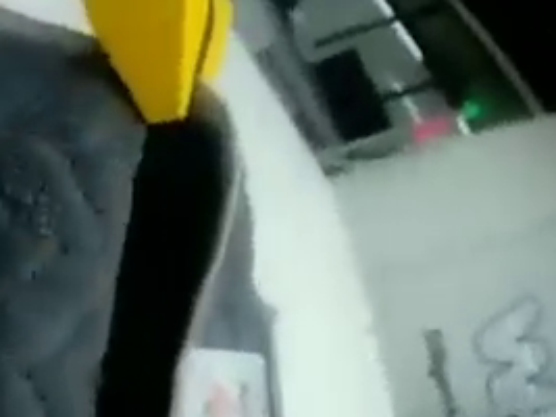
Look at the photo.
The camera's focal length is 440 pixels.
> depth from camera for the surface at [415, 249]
2.54 metres
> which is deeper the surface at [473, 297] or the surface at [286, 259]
The surface at [473, 297]
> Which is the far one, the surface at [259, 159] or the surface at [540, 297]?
The surface at [540, 297]
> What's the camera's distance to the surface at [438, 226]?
2.53 metres
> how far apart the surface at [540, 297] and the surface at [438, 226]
0.76 metres
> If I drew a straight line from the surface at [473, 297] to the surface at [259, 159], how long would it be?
2.34 metres
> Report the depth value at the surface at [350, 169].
2.83 metres
